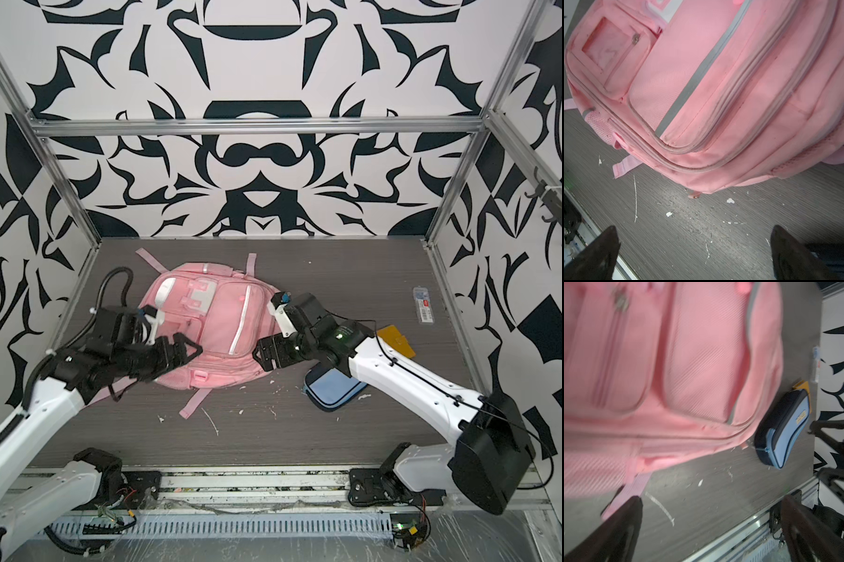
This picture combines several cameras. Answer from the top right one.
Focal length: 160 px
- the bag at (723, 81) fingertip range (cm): 11.9
